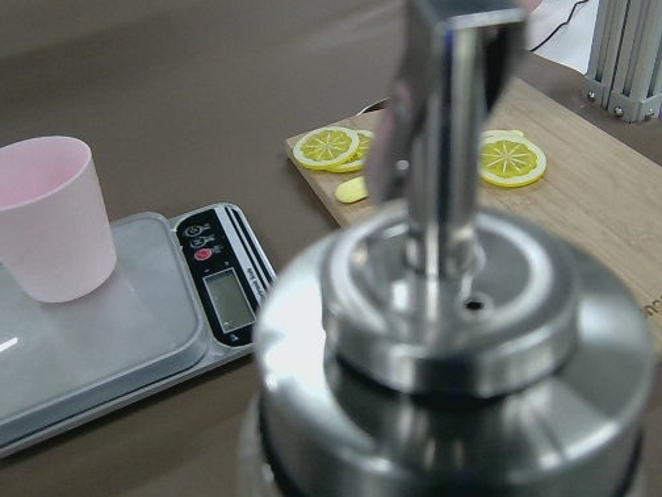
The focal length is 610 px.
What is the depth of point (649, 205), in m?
0.440
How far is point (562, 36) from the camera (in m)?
0.927
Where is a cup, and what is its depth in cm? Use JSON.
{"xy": [51, 224], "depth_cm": 33.6}
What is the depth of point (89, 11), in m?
0.892
